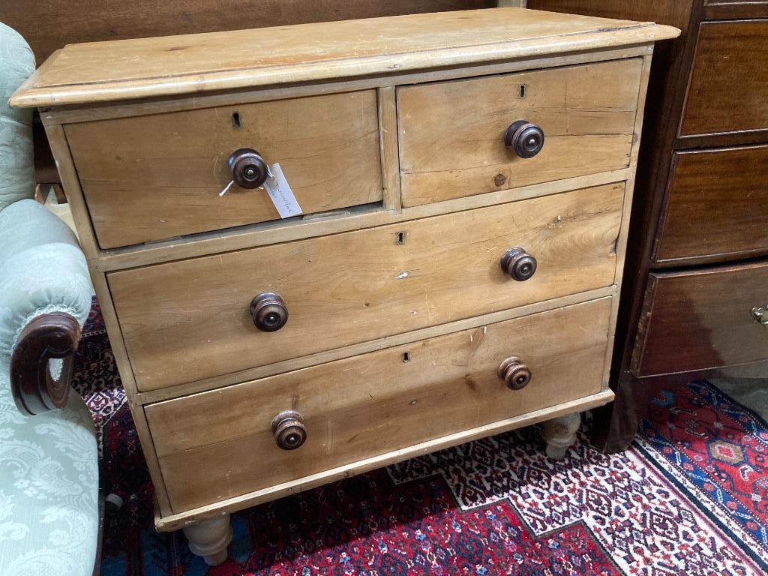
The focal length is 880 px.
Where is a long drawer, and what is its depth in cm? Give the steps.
Position in the image: (361, 283)
Endpoints: (123, 332), (618, 229)
Size in pixels = √((618 - 123)² + (332 - 229)²) = 506 px
True size ≈ 83.7 cm
Depth = focal length · true size / size in pixels = 880 · 83.7 / 506 = 145.6 cm
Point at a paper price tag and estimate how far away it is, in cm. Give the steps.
Position in the image: (281, 193)
Endpoints: (269, 166), (291, 216)
Size in pixels = √((291 - 269)² + (216 - 166)²) = 55 px
True size ≈ 8.3 cm
Depth = focal length · true size / size in pixels = 880 · 8.3 / 55 = 132.8 cm
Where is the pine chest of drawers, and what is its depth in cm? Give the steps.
Position in the image: (376, 238)
Endpoints: (103, 298), (634, 165)
Size in pixels = √((634 - 103)² + (298 - 165)²) = 547 px
True size ≈ 89.0 cm
Depth = focal length · true size / size in pixels = 880 · 89.0 / 547 = 143.2 cm
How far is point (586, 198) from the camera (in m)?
1.539
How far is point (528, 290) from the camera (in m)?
1.581
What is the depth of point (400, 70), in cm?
132.3
